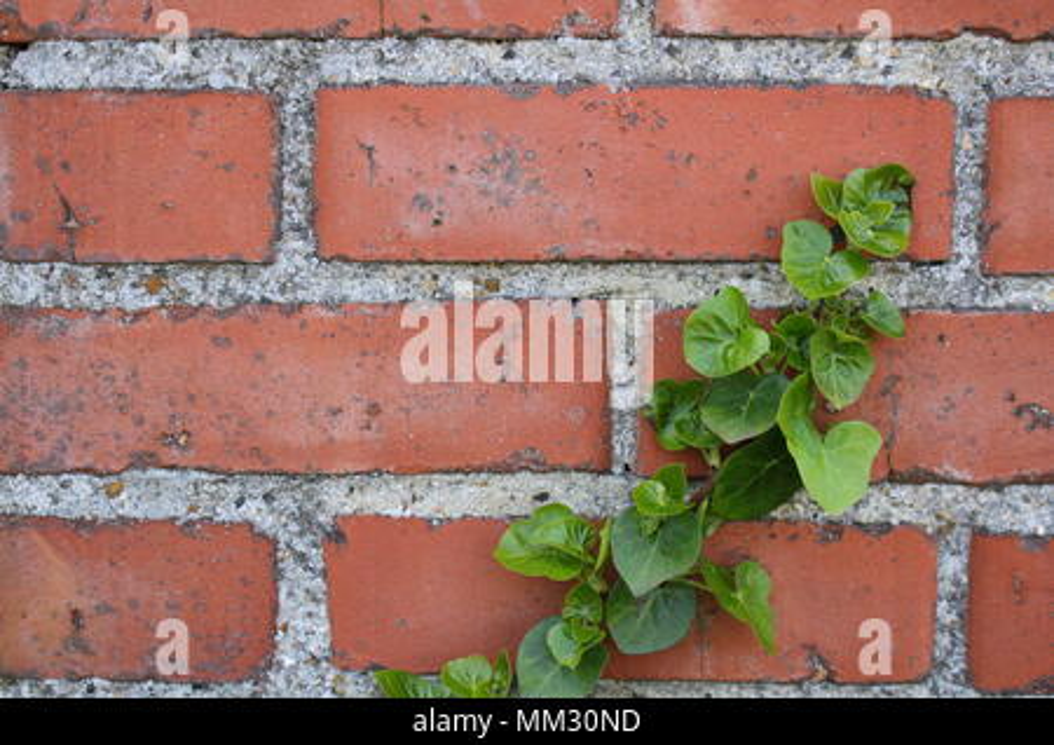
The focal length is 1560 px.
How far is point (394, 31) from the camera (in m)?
0.55
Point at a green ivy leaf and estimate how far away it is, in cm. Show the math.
Location: (827, 453)
Opposite edges: (788, 390), (858, 500)
Apparent span = √((858 - 788)² + (500 - 390)²) = 130 px
Physical span ≈ 4.5 cm
Distance = focal length · physical span / apparent span = 1560 · 4.5 / 130 = 54.0 cm
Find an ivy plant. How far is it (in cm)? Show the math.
Location: (738, 450)
Opposite edges: (523, 694), (912, 179)
Apparent span = √((912 - 523)² + (694 - 179)²) = 645 px
Physical span ≈ 22.8 cm
Distance = focal length · physical span / apparent span = 1560 · 22.8 / 645 = 55.1 cm
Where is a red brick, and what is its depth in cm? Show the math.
Location: (607, 167)
Opposite edges: (317, 181), (949, 158)
Apparent span = √((949 - 317)² + (181 - 158)²) = 632 px
Physical span ≈ 22.5 cm
Distance = focal length · physical span / apparent span = 1560 · 22.5 / 632 = 55.5 cm
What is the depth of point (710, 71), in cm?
55.2
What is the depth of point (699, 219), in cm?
55.6
